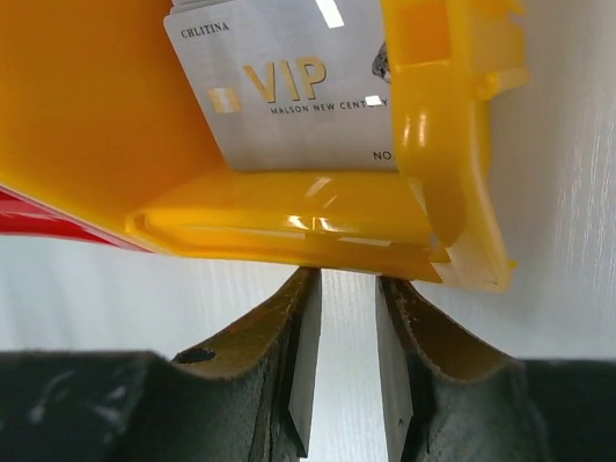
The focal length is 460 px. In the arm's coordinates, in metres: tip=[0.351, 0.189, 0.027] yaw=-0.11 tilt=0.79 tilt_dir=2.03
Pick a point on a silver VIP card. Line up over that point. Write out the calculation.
Silver VIP card: at (281, 66)
Going straight down, the gripper lands at: (366, 256)
Error right in the picture ~ -0.013 m
Error up in the picture ~ 0.063 m
Picture right, in the arm's axes = (cos(yaw), sin(yaw)) = (cos(-0.11), sin(-0.11)) = (0.994, -0.110)
Picture up, in the arm's axes = (-sin(yaw), cos(yaw)) = (0.110, 0.994)
Move = error right * picture right + error up * picture up = -0.013 * (0.994, -0.110) + 0.063 * (0.110, 0.994) = (-0.006, 0.064) m
New position = tip + move = (0.351, 0.189) + (-0.006, 0.064) = (0.345, 0.253) m
Distance to move = sqrt((-0.006)**2 + 0.064**2) = 0.064 m
Already lined up (within 0.02 m)? 0.064 >= 0.02, so no
